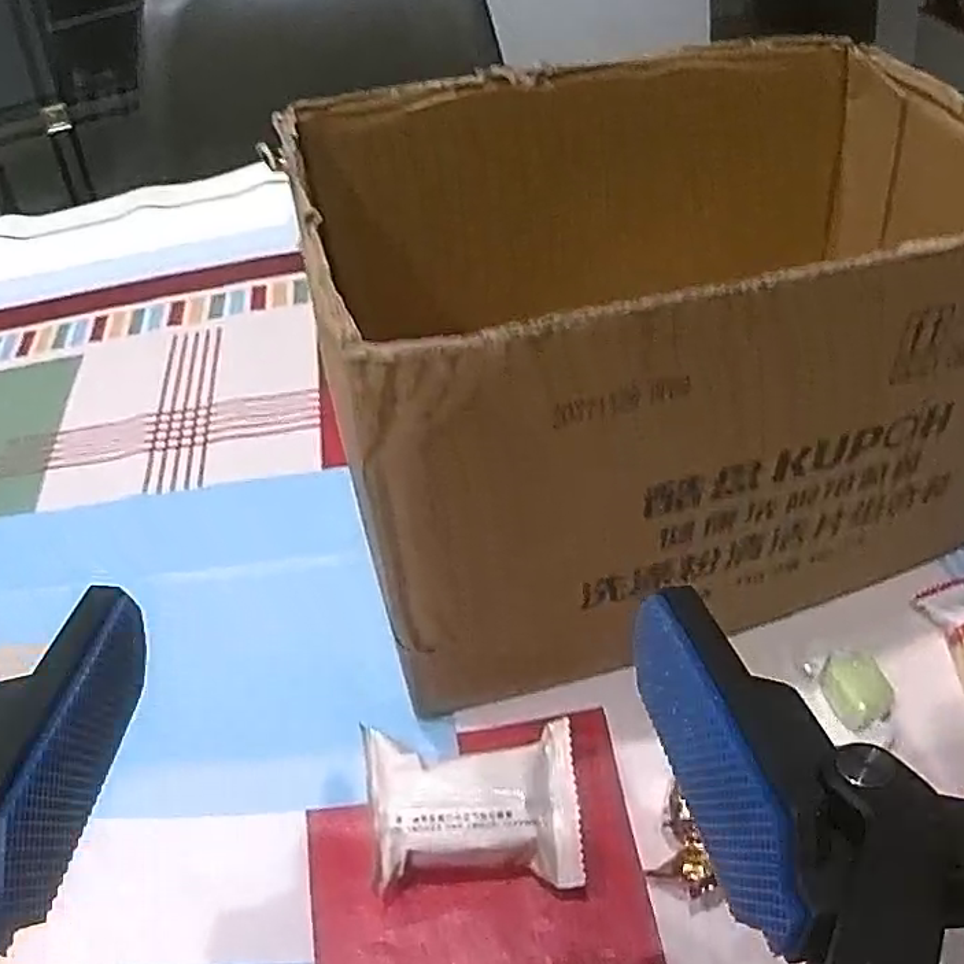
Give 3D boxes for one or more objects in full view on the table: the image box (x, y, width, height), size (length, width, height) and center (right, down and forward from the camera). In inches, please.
- white wrapped snack: [363, 716, 223, 177], [2.3, 1.6, 1.1], [0.0, 3.8, 8.9] in

